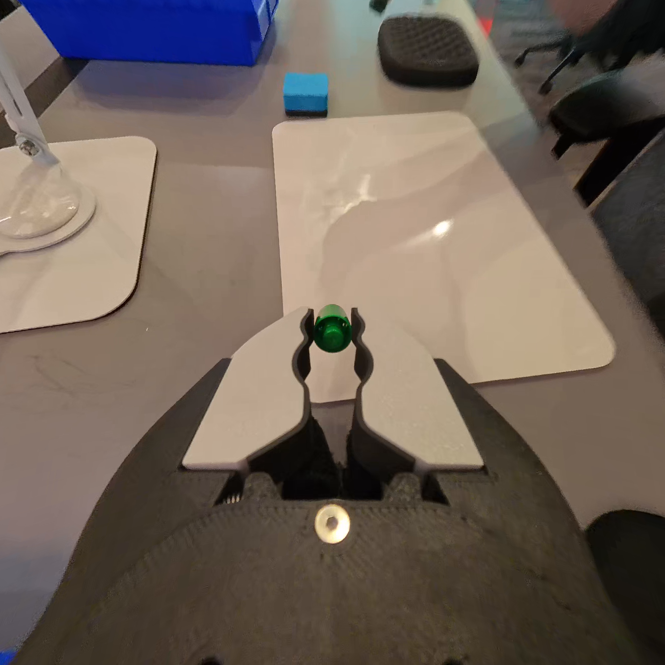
Say which is more distant from the camera: the surface at (631, 502) or the surface at (535, 10). surface at (535, 10)
How far does the camera sit from the surface at (477, 167) in centimetres? 28.5
Checking: how far is the surface at (631, 502) from the surface at (477, 167) in centimetres? 29.4
How far is the surface at (525, 98) away from the surface at (419, 380) in centimetres? 265.6
So how far away from us is the surface at (61, 119) in this picture in centimetres? 31.8
Using depth, how far is the surface at (366, 159) from the surface at (535, 10) in centimetres? 401.3
Would you say the surface at (419, 380) or the surface at (525, 98) is farther from the camera? surface at (525, 98)
